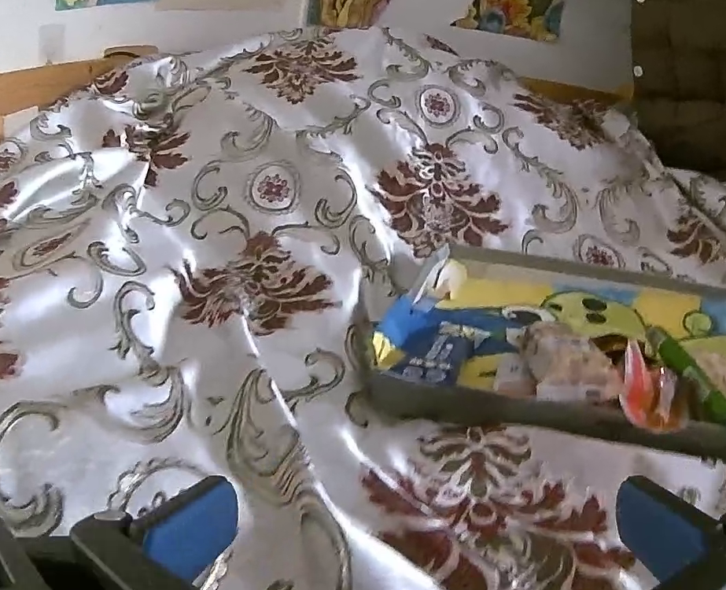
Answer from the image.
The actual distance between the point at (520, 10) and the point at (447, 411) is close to 1020 mm.
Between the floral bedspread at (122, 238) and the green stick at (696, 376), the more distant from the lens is the floral bedspread.
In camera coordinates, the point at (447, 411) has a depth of 374 mm.
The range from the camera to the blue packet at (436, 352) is 400 mm.
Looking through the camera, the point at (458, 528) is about 297 mm away.
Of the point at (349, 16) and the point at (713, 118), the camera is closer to the point at (713, 118).
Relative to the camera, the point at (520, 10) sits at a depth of 1094 mm.
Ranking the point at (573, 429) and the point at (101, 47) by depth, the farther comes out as the point at (101, 47).
